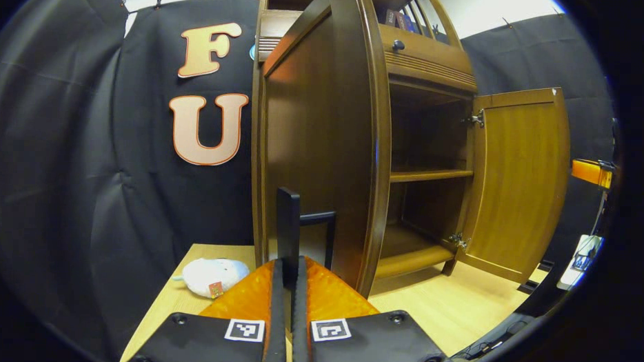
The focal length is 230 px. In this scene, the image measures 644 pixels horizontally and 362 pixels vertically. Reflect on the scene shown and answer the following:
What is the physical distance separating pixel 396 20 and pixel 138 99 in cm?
112.0

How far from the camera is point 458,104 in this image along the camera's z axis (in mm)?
512

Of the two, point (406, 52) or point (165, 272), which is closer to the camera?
point (406, 52)

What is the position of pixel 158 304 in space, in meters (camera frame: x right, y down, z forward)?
(-0.388, 0.380, 0.360)

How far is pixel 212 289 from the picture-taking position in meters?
0.444

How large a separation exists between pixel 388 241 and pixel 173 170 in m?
0.898

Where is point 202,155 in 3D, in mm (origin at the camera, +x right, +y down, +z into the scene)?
(-475, -109, 782)

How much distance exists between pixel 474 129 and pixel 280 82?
0.511 metres

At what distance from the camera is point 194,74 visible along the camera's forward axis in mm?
697

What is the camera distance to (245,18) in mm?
722

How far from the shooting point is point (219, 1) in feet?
2.184

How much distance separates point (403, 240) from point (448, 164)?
329 mm

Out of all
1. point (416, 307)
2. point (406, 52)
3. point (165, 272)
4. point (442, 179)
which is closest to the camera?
point (406, 52)

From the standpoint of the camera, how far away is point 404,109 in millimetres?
754

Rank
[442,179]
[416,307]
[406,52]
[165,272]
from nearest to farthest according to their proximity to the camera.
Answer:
[406,52]
[416,307]
[442,179]
[165,272]

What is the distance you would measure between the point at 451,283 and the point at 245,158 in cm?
92.2

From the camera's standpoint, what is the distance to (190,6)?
2.035ft

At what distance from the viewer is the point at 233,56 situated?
0.736m

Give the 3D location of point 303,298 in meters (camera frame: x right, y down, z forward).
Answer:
(-0.006, 0.062, 0.088)

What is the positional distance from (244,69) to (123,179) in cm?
72.7

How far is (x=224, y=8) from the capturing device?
68.2 centimetres

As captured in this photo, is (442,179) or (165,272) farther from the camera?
(165,272)
